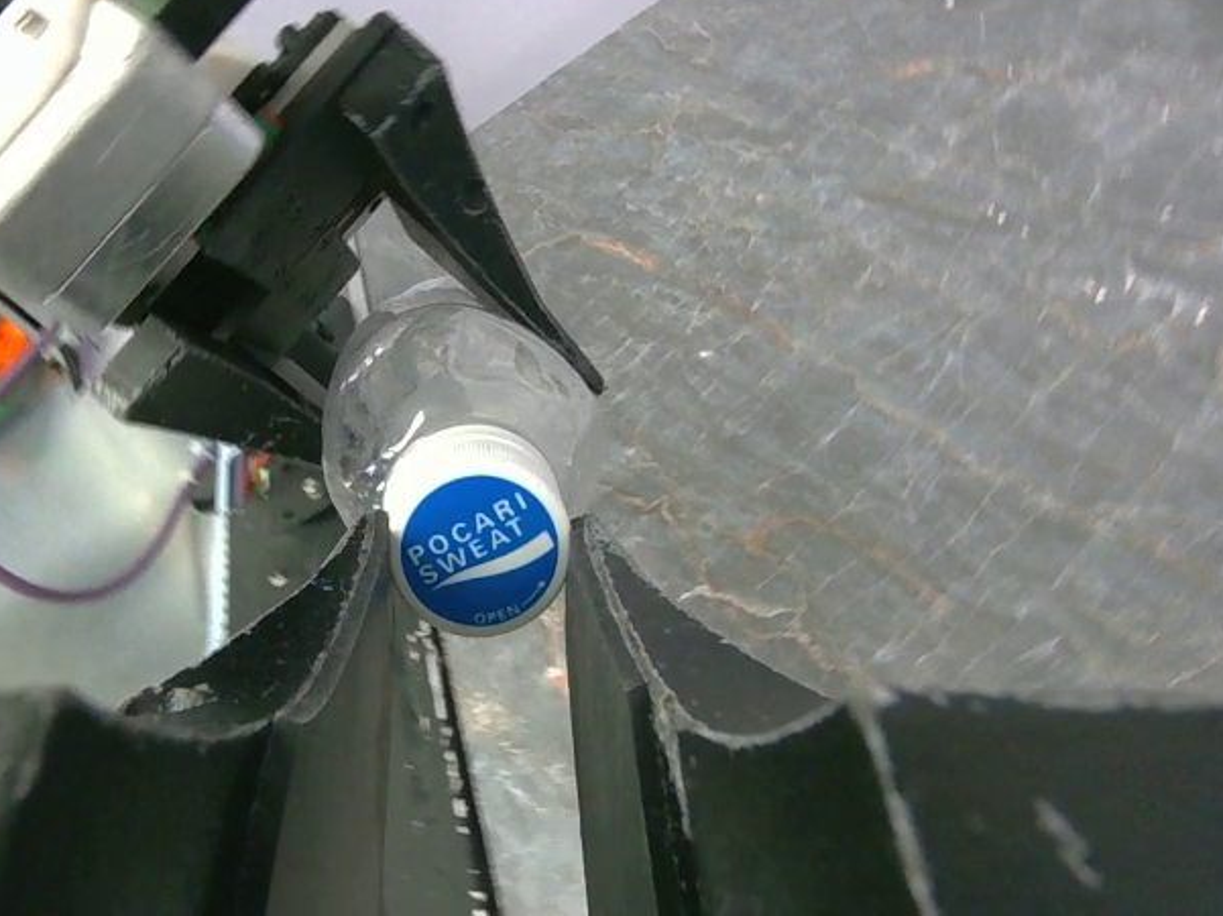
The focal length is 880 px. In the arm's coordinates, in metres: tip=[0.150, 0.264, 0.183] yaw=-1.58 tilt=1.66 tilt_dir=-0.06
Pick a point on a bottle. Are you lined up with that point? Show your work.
Bottle: at (464, 438)
Going straight down, the gripper lands at: (484, 529)
Gap right in the picture ≈ 0.007 m, ignoring height (the point only appears left of the landing spot because of the viewpoint)
Gap up in the picture ≈ 0.005 m
Picture right, in the arm's axes = (cos(yaw), sin(yaw)) = (cos(-1.58), sin(-1.58)) = (-0.009, -1.000)
Picture up, in the arm's axes = (-sin(yaw), cos(yaw)) = (1.000, -0.009)
Move = gap right · picture right + gap up · picture up = 0.007 · (-0.009, -1.000) + 0.005 · (1.000, -0.009) = (0.005, -0.007) m
Target = tip + move = (0.150, 0.264) + (0.005, -0.007) = (0.155, 0.257) m
Length of the move = √(0.005² + (-0.007)²) = 0.009 m
Lined up (within 0.02 m)? 0.009 < 0.02, so yes
